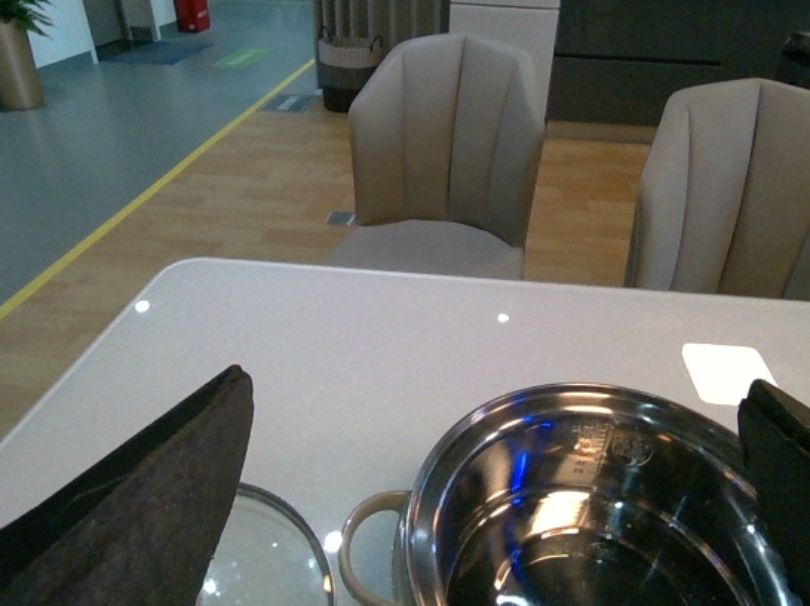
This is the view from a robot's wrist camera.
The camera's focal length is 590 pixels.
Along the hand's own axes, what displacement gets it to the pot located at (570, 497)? Right: 83 mm, down: 278 mm, forward: 201 mm
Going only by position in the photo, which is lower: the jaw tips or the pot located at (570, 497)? The pot located at (570, 497)
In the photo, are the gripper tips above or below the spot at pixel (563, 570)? Above
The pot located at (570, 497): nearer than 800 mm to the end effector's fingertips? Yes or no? Yes
